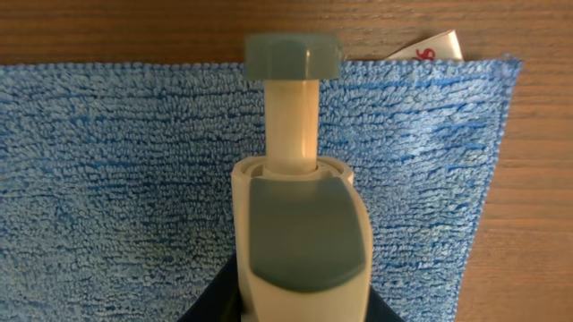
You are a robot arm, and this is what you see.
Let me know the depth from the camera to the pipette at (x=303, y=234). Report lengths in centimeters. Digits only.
5.9
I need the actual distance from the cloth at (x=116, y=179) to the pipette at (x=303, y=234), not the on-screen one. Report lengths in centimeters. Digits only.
7.2
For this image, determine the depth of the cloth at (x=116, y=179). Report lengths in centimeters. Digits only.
9.8
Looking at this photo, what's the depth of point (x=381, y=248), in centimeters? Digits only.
10.5
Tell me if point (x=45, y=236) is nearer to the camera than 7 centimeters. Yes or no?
no
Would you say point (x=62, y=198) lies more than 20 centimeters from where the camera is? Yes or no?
no
